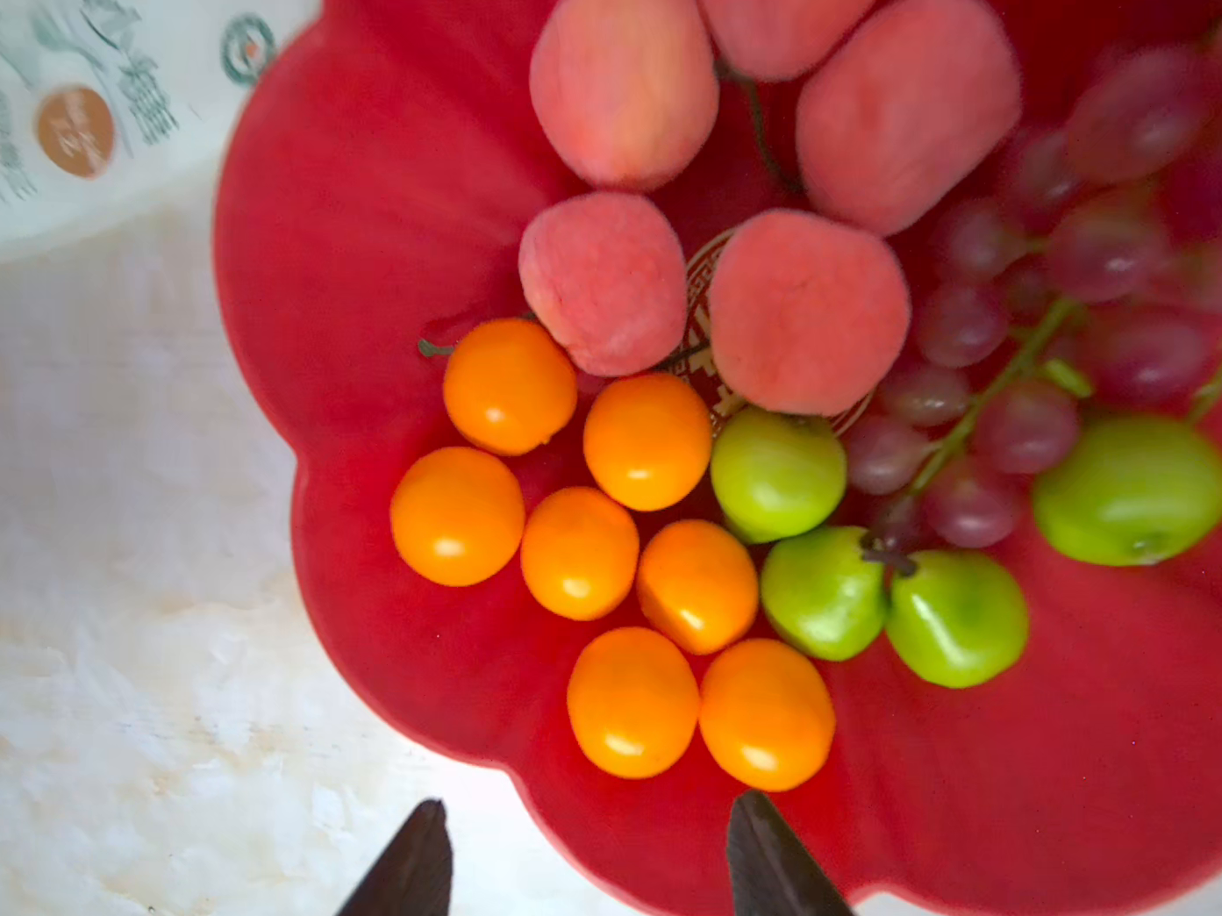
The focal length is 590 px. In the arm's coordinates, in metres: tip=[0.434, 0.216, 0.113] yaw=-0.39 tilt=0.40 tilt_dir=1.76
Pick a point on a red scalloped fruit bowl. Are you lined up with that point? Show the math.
Red scalloped fruit bowl: pixel (1048, 790)
Where the gripper would land: (629, 695)
Gap right in the picture ≈ 0.092 m
Gap up in the picture ≈ -0.016 m
Picture right, in the arm's axes = (cos(yaw), sin(yaw)) = (cos(-0.39), sin(-0.39)) = (0.925, -0.380)
Picture up, in the arm's axes = (-sin(yaw), cos(yaw)) = (0.380, 0.925)
Move = gap right × picture right + gap up × picture up = 0.092 × (0.925, -0.380) + (-0.016) × (0.380, 0.925) = (0.079, -0.050) m
Target = tip + move = (0.434, 0.216) + (0.079, -0.050) = (0.513, 0.166) m
Length of the move = √(0.079² + (-0.050)²) = 0.093 m
Lined up (within 0.02 m)? 0.093 ≥ 0.02, so no
